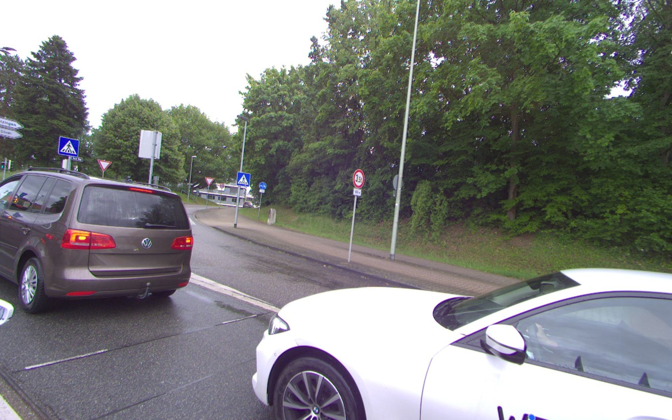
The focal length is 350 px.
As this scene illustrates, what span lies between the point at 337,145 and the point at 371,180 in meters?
2.90

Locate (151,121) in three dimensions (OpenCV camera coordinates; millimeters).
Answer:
(-27886, -14140, 51724)

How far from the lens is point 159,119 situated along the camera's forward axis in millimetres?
53929

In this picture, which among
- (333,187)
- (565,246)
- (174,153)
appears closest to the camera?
(565,246)

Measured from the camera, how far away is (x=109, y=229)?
391 centimetres

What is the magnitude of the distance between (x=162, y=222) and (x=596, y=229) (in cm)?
1528

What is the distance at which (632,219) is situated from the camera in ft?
41.7

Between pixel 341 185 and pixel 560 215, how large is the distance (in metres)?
11.9

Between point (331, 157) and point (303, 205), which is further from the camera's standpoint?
point (303, 205)

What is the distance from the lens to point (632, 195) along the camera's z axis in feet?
42.8

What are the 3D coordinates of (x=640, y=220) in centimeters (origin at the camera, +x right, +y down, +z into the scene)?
(1075, 3, 1226)

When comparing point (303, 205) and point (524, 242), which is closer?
point (524, 242)

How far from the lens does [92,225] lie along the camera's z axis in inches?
150

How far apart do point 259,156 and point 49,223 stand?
26.1m

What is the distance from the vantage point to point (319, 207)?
2352cm

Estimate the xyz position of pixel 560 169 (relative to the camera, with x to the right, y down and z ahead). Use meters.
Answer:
(9.28, -1.99, 14.40)

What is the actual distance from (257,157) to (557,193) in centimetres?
2227

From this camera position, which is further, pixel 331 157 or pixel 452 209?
pixel 331 157

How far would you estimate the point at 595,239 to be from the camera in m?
13.9

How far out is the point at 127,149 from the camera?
49042 mm

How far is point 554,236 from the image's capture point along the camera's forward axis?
49.2ft

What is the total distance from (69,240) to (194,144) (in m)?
77.4

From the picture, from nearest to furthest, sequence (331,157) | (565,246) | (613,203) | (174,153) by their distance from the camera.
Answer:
(613,203), (565,246), (331,157), (174,153)
